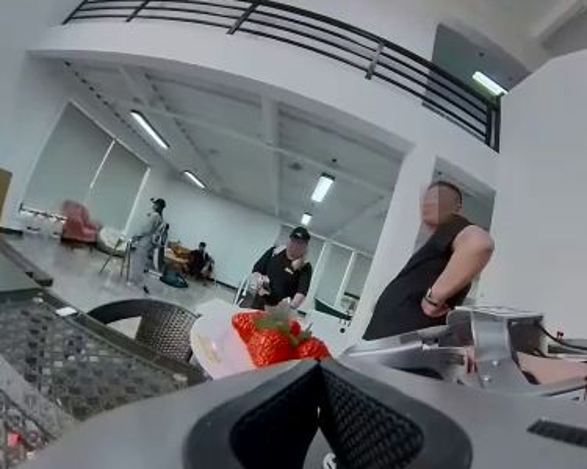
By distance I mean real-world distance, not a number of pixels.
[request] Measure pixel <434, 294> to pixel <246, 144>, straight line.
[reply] Roughly 330.6 centimeters.
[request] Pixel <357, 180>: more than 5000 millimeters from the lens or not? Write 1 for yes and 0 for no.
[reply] 0
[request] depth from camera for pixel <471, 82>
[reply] Roughly 314.8 centimeters.
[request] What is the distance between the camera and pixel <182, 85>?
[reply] Roughly 236.7 centimeters.
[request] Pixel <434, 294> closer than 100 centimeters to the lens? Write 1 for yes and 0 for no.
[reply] 1
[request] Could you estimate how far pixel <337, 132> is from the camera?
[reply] Roughly 237.0 centimeters.
